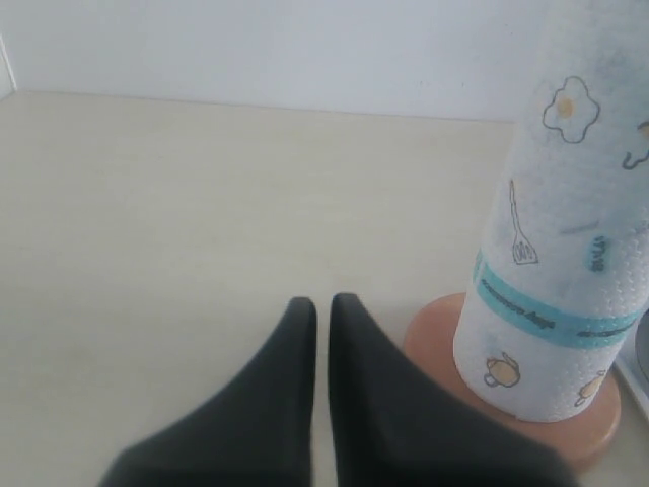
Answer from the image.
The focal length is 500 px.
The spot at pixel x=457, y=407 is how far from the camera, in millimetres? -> Approximately 70 millimetres.
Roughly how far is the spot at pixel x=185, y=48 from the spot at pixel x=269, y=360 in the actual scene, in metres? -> Best guess: 0.628 metres.
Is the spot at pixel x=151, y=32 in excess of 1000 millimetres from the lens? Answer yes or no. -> no
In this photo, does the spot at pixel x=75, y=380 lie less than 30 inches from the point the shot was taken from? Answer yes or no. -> yes
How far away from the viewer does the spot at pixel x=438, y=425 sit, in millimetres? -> About 64 millimetres from the camera.
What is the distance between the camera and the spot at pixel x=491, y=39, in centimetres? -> Estimated at 60.4 centimetres.
